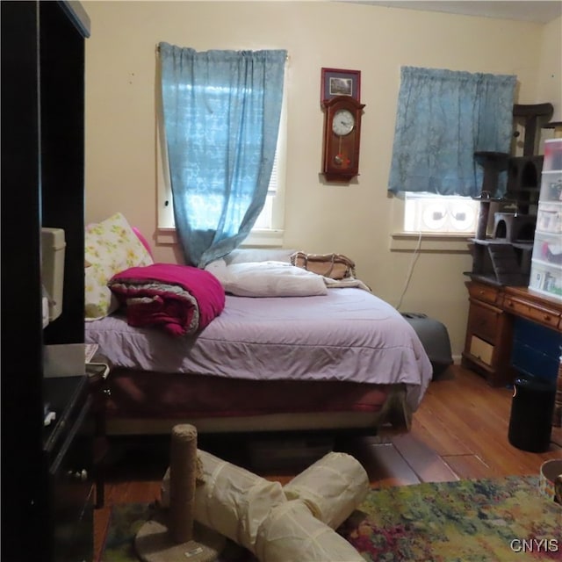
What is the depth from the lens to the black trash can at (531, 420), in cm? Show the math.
Edges: (535, 379), (527, 452)
Real size parallel to the image plane ≈ 36.0 cm
Size in the image = √((535 - 527)² + (452 - 379)²) = 73 px
Focal length ≈ 540 px
Distance from the camera = focal length × real size / size in the image = 540 × 36.0 / 73 = 266.3 cm
